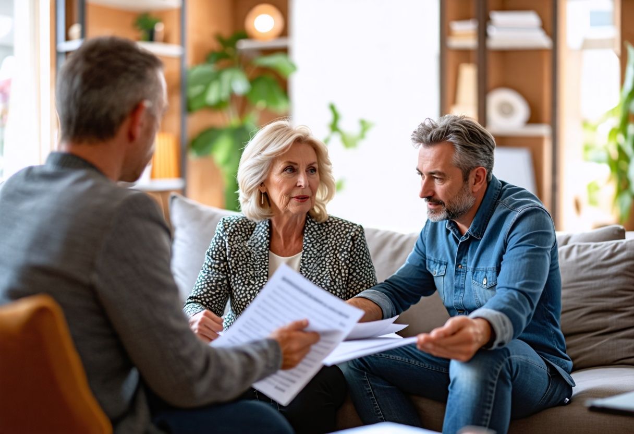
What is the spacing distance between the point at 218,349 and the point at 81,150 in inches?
16.3

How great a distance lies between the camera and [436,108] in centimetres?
470

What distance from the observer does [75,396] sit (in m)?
1.05

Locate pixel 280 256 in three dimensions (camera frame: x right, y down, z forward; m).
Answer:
(-0.11, 0.12, 2.19)

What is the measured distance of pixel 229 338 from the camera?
1.36 m

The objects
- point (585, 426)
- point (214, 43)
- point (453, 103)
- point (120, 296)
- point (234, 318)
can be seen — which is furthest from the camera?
point (214, 43)

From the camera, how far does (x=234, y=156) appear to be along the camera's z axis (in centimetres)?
467

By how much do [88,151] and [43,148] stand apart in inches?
119

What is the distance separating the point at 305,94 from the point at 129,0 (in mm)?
1348

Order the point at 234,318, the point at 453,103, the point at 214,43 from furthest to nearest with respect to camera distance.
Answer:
1. the point at 214,43
2. the point at 453,103
3. the point at 234,318

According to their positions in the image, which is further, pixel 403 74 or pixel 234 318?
pixel 403 74

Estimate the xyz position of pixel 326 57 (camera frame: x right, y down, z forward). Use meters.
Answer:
(0.07, -1.12, 4.98)

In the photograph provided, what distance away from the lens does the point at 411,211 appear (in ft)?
15.6

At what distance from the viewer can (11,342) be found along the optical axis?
1017mm

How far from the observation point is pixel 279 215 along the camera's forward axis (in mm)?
2232

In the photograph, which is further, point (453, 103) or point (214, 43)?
point (214, 43)

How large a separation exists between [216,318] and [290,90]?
3.37m

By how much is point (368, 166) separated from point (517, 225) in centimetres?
316

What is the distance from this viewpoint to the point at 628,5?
151 inches

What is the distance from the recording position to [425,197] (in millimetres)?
1903

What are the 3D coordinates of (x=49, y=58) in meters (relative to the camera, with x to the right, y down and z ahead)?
(-1.51, -0.89, 3.99)

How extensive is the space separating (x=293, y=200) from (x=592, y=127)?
8.99 ft

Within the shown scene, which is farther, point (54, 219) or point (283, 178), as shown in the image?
point (283, 178)
